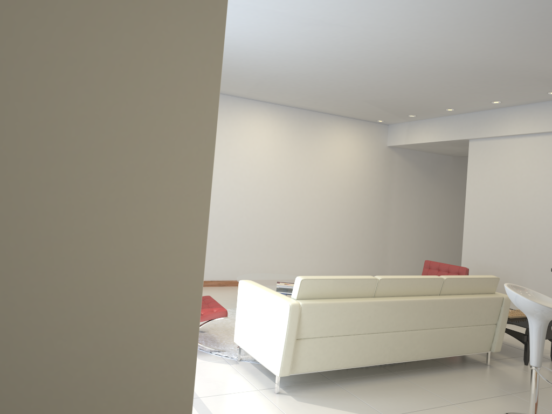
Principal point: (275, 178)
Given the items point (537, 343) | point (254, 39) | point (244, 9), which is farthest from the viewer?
point (254, 39)

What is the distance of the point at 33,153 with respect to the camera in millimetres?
1440

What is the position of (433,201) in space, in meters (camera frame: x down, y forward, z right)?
(0.49, 10.20, 3.37)

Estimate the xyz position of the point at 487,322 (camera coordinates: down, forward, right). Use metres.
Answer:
(1.41, 4.71, 2.08)

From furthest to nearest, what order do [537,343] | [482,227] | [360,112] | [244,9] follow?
[360,112] → [482,227] → [244,9] → [537,343]

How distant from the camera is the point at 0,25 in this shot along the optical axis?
140 cm

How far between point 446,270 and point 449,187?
13.9 feet

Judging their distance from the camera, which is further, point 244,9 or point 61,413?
point 244,9

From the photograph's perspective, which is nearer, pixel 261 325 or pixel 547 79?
pixel 261 325

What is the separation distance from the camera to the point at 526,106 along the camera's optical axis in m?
6.98

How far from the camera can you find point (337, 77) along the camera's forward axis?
251 inches

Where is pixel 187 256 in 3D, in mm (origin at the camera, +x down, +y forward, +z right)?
(270, 1663, -309)

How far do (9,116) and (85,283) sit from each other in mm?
557

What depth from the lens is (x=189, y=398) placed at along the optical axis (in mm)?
1666

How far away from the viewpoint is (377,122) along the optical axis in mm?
9476

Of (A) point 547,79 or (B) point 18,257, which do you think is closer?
(B) point 18,257

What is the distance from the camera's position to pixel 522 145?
278 inches

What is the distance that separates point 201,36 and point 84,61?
407 mm

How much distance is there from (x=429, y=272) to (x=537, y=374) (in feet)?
10.9

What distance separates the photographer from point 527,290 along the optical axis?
3722 mm

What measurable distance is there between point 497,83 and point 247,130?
12.9 ft

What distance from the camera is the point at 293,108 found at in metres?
8.58

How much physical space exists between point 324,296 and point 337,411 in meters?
0.84
